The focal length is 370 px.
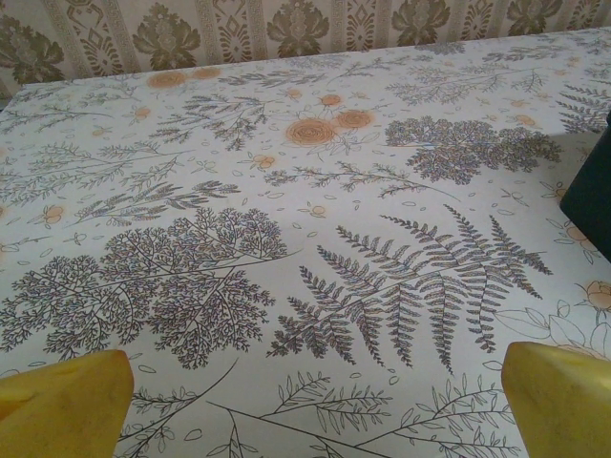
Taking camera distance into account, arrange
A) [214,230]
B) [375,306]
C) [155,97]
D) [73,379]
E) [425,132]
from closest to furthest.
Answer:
[73,379] → [375,306] → [214,230] → [425,132] → [155,97]

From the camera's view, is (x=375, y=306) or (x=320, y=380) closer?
(x=320, y=380)

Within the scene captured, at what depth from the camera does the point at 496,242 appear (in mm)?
218

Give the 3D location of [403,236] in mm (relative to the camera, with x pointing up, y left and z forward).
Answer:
(-4, -57, 224)

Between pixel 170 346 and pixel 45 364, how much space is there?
2.30 inches

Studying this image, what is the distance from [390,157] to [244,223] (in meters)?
0.12

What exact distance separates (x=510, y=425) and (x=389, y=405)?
0.161 ft

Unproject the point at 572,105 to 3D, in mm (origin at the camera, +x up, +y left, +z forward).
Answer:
(109, -232, 324)

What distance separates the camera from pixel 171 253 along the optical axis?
0.22m

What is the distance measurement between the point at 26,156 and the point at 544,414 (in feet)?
1.19

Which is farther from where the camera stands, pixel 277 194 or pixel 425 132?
pixel 425 132

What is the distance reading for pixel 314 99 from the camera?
34.2cm

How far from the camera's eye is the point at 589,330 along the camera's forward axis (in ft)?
0.58

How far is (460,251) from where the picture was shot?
214 millimetres

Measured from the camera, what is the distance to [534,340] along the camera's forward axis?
0.574ft

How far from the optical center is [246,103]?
0.34m

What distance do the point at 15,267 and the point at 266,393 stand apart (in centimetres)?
16.9

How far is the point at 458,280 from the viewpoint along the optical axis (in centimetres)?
20.0

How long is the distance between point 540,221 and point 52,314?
0.934ft

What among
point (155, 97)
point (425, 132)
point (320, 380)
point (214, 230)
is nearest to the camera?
point (320, 380)

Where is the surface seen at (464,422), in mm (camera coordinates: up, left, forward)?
(-79, -64, 152)

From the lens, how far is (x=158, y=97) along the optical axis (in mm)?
356

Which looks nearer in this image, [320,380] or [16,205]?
[320,380]
